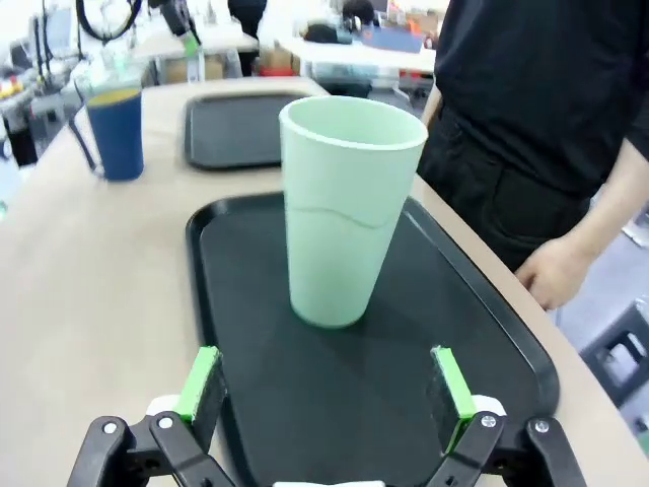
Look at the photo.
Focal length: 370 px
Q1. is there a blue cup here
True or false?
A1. True.

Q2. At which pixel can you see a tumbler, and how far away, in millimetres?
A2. [349, 208], 213 mm

